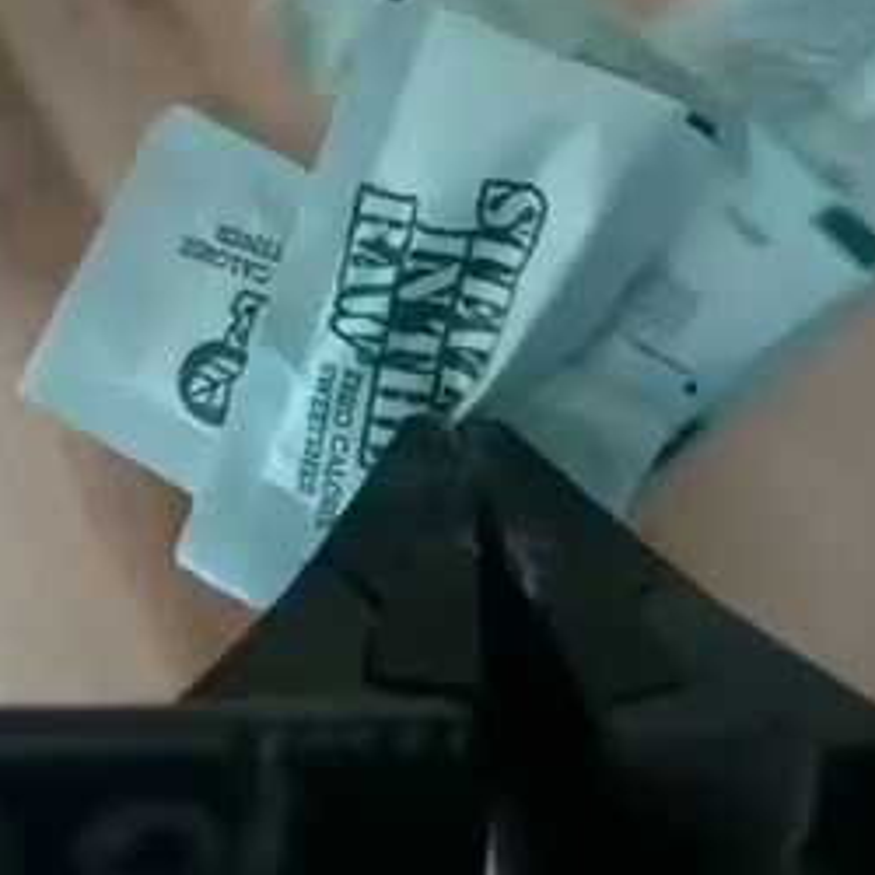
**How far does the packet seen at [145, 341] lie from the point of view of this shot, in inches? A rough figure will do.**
About 5 inches.

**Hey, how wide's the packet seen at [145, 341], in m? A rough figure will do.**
Looks like 0.02 metres.

